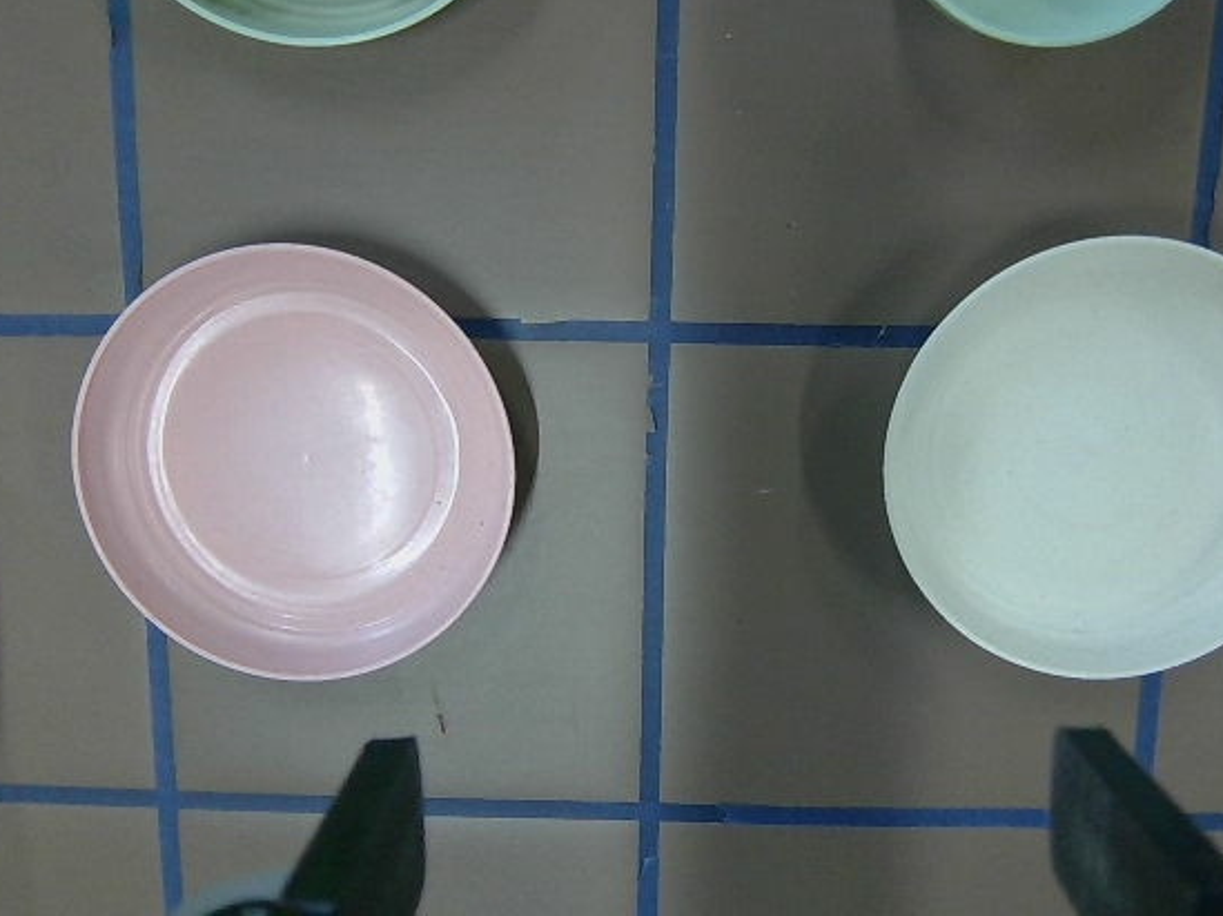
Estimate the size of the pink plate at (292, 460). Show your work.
Actual span ≈ 20.3 cm
Edges: (72, 463), (513, 463)
Span in the image = 513 - 72 = 441 px
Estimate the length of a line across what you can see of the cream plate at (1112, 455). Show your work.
Actual span ≈ 20.0 cm
Edges: (1113, 237), (1113, 678)
Span in the image = 678 - 237 = 441 px
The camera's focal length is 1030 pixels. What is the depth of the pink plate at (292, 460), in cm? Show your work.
Depth = focal length · actual span / span in the image = 1030 · 20.3 / 441 = 47.4 cm
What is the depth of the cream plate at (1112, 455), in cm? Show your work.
Depth = focal length · actual span / span in the image = 1030 · 20.0 / 441 = 46.7 cm
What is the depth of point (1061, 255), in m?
0.446
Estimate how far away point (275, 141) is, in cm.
46.7
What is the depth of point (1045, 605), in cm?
48.5
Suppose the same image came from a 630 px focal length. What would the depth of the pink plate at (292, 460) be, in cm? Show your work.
Depth = focal length · actual span / span in the image = 630 · 20.3 / 441 = 29.0 cm
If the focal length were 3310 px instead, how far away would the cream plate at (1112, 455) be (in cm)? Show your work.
Depth = focal length · actual span / span in the image = 3310 · 20.0 / 441 = 150.1 cm
